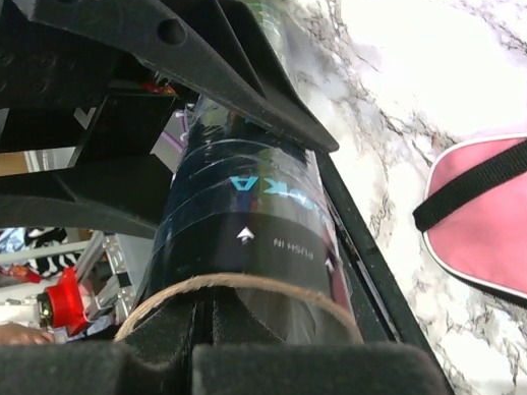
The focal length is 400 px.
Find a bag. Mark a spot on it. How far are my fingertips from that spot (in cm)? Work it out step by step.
Where the fingertips would meet: pixel (211, 268), depth ≈ 14.9 cm
Bag: pixel (483, 216), depth ≈ 26.6 cm
Forward = object depth - fingertip depth = 26.6 - 14.9 = 11.7 cm
Right of the fingertips ≈ 17.8 cm
Down from the fingertips ≈ -1.9 cm
Distance = √(forward² + right² + down²) = √(11.7² + 17.8² + (-1.9)²) = 21.4 cm
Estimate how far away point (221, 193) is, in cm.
12.7
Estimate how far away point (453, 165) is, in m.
0.281
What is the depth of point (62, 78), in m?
0.145
